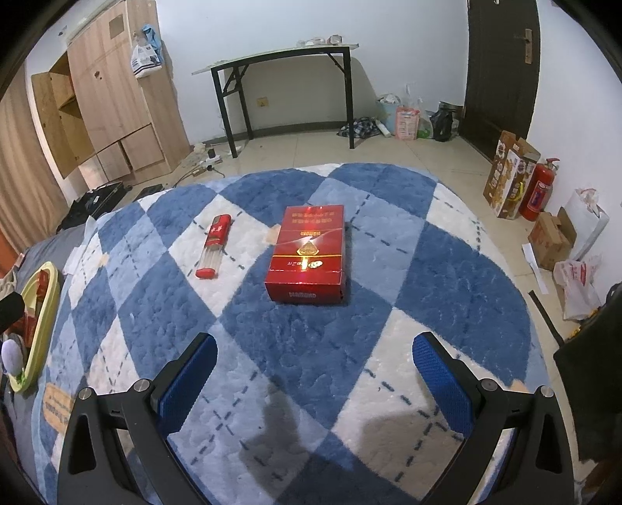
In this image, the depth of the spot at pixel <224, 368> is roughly 17.4 cm.
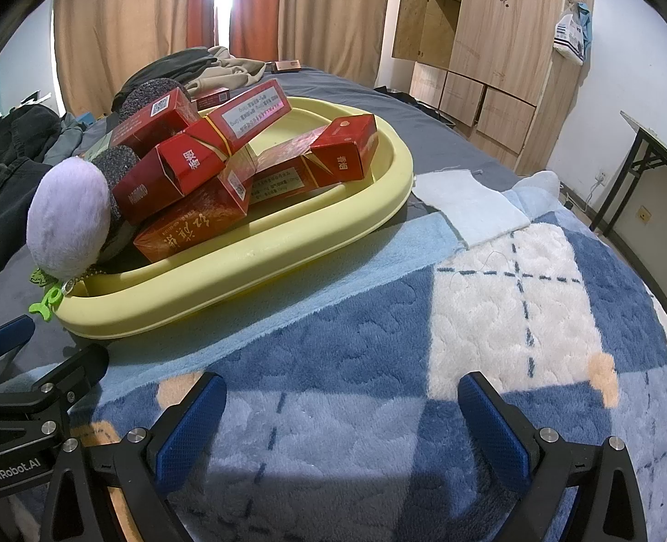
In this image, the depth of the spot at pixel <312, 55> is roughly 151.9 cm.
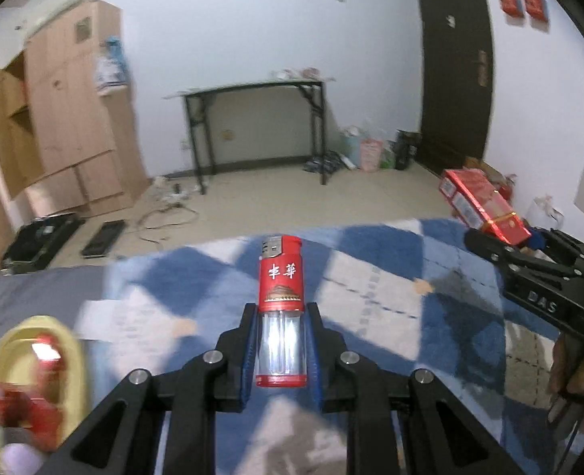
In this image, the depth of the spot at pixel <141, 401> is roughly 4.9 cm.
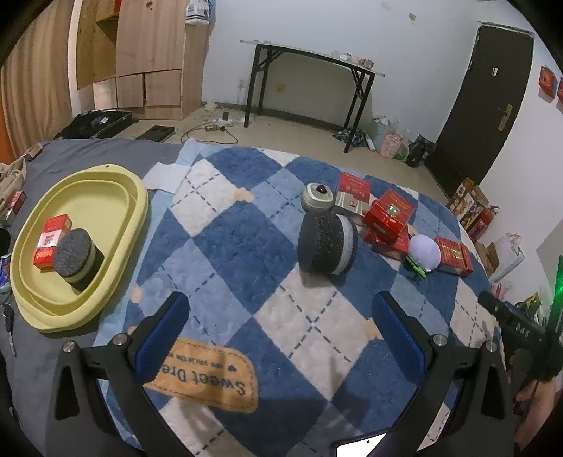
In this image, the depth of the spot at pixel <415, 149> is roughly 171.0 cm.
